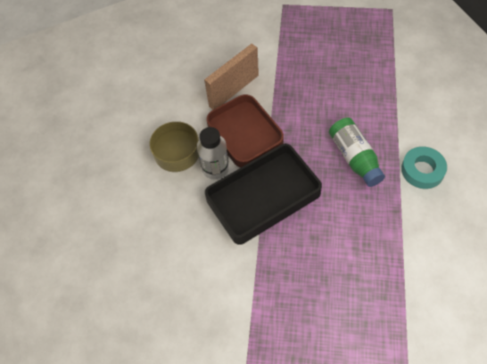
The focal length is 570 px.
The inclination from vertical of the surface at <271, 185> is 90°.
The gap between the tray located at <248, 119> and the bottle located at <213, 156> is 0.2 inches.
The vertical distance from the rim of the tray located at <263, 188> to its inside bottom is 0.9 inches.
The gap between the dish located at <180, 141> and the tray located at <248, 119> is 1.0 inches.
